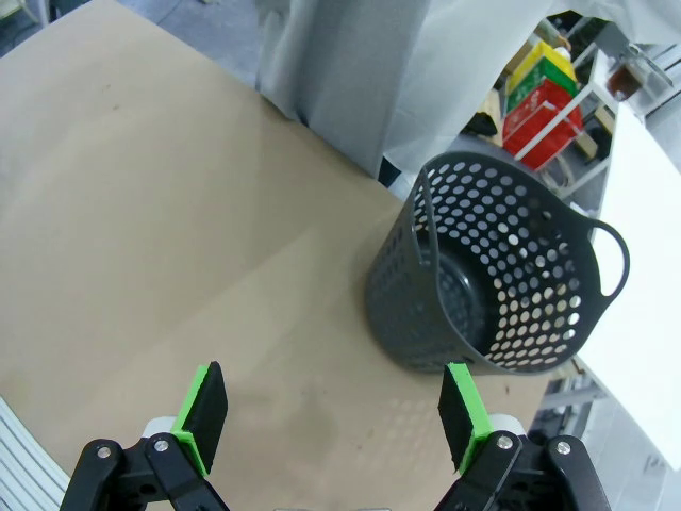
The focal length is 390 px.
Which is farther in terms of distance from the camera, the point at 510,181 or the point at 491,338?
the point at 491,338

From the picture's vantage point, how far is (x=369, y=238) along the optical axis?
0.543m

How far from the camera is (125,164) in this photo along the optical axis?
0.477 meters

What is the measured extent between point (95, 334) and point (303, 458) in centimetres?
29.0

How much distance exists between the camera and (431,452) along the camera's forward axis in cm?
45.8

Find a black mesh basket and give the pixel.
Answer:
(500, 287)

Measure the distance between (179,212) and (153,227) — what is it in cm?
4.0

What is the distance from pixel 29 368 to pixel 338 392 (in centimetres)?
39.4

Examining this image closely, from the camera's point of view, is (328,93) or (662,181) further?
(662,181)

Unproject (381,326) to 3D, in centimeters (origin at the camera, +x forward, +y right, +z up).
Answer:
(45.1, 4.9, -7.1)

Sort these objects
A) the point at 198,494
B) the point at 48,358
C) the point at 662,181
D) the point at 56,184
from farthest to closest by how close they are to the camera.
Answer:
1. the point at 662,181
2. the point at 56,184
3. the point at 48,358
4. the point at 198,494

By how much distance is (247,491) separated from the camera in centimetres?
38.3

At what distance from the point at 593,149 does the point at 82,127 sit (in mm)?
2926

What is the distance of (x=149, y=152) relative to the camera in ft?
1.618

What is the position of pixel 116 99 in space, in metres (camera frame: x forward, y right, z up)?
(0.508, -0.361, 0.269)

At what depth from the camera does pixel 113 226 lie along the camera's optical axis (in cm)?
44.3

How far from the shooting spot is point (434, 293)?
303 mm

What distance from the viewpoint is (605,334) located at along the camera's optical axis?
2.116 feet
